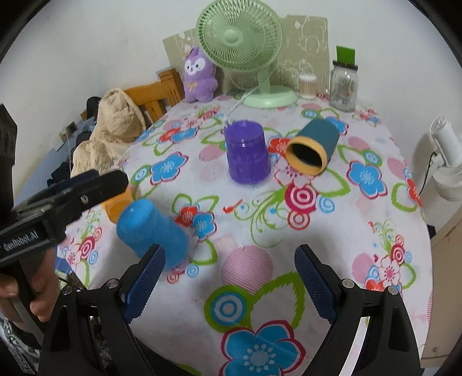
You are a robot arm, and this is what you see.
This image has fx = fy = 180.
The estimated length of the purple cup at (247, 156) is 9.4 cm.
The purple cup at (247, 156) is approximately 5.6 cm in width.
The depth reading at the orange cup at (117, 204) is 23.8 cm.
